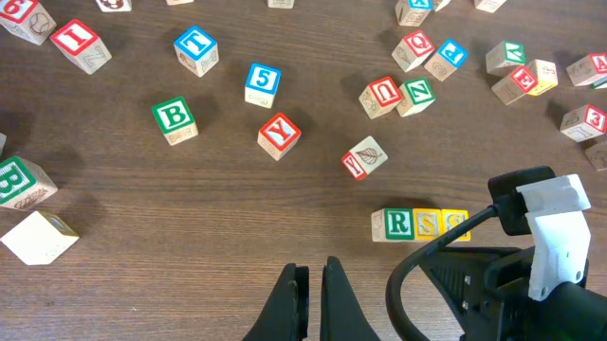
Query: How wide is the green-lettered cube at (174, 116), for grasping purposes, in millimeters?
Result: 29 millimeters
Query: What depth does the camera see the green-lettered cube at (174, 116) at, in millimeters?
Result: 281 millimeters
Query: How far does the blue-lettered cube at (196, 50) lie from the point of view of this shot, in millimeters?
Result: 303 millimeters
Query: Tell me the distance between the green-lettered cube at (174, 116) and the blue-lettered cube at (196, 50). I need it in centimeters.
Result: 7.4 centimeters
